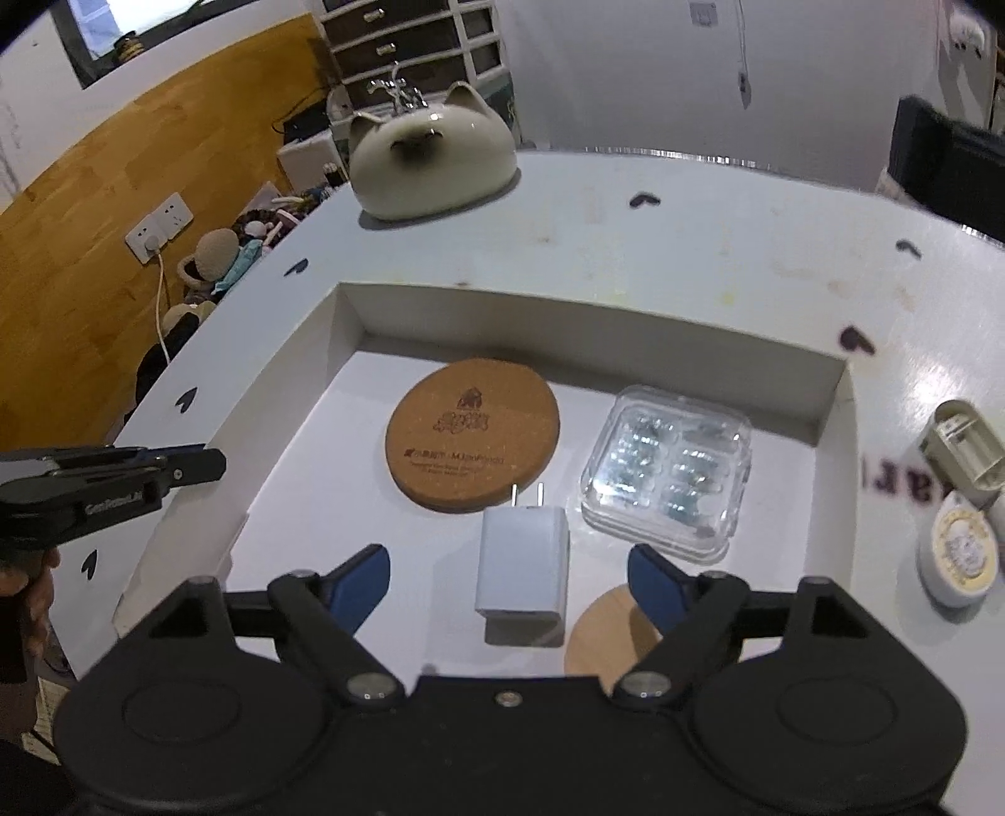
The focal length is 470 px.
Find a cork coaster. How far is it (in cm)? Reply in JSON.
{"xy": [473, 447], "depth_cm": 24.2}
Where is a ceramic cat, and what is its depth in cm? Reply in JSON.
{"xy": [428, 161], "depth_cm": 37.7}
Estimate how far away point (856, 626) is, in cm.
6.3
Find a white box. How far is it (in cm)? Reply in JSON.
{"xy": [836, 402], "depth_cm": 18.8}
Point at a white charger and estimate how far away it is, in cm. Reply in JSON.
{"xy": [523, 559], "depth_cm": 18.7}
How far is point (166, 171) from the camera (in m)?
0.700
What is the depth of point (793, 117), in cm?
68.6
